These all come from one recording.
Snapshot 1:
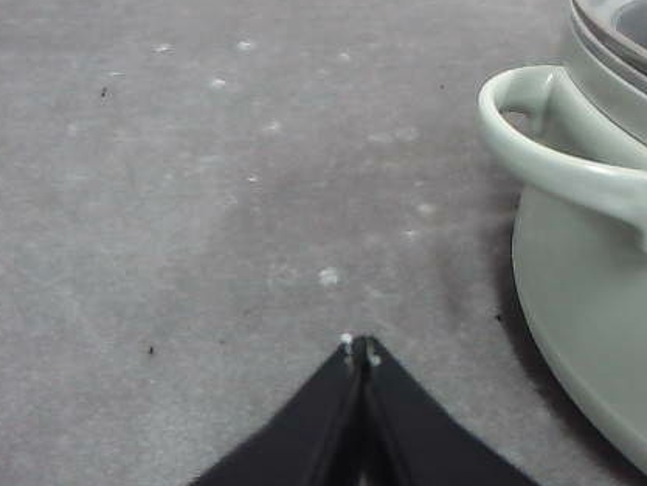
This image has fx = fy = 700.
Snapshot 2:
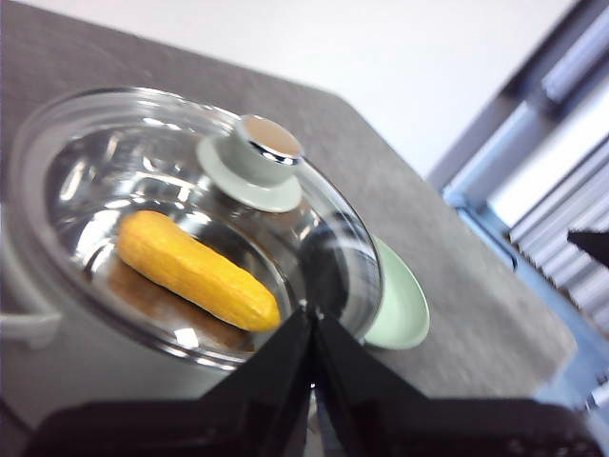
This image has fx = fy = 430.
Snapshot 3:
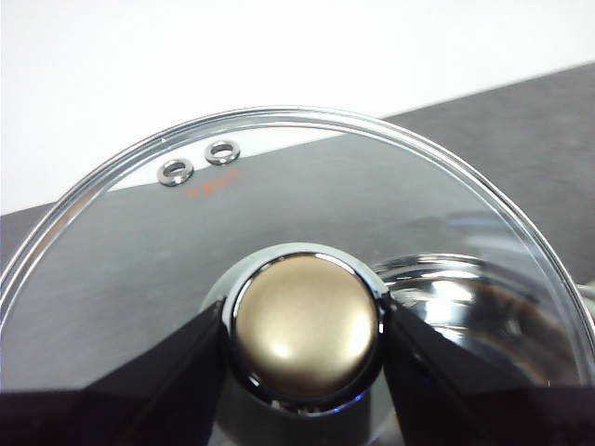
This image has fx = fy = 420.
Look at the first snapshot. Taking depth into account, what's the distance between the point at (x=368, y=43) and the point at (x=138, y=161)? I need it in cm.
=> Best guess: 23.1 cm.
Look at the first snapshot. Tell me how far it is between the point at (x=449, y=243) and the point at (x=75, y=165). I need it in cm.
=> approx 22.3 cm
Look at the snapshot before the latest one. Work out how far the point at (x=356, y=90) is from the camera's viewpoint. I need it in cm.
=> 123.0 cm, roughly.
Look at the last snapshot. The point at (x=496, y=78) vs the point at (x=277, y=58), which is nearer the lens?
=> The point at (x=277, y=58) is in front.
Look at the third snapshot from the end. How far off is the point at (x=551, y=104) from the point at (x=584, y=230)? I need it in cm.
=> They're about 4.2 cm apart.
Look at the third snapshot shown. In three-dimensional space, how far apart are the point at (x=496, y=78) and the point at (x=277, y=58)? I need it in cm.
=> The distance is about 47.7 cm.
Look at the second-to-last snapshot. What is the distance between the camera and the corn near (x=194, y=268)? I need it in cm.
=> 30.9 cm, roughly.
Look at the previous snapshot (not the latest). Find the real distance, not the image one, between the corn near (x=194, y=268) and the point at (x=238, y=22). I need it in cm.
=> 70.9 cm or so.
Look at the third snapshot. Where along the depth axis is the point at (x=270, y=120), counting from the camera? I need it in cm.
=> 19.4 cm or so.
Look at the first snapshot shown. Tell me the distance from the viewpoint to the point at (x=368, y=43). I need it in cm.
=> Close to 56.2 cm.
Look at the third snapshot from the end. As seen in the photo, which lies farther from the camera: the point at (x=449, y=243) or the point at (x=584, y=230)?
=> The point at (x=449, y=243) is the farther one.
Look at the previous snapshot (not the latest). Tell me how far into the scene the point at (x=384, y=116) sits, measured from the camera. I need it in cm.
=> 138.7 cm, roughly.
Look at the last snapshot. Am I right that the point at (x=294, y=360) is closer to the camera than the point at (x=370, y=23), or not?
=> yes
